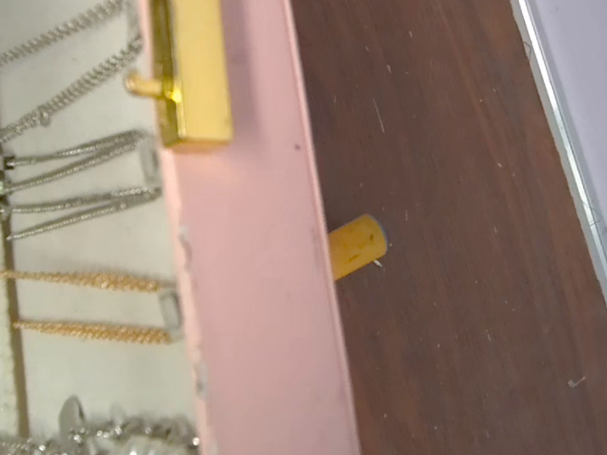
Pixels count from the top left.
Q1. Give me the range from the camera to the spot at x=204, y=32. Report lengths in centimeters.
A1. 6.8

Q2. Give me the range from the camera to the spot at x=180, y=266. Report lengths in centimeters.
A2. 7.1

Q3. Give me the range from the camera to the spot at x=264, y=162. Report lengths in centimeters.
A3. 7.7

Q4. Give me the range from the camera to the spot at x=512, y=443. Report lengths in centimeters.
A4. 43.8

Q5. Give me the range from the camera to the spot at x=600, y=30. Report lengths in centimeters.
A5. 42.1

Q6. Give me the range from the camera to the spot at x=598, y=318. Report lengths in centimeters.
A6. 49.3

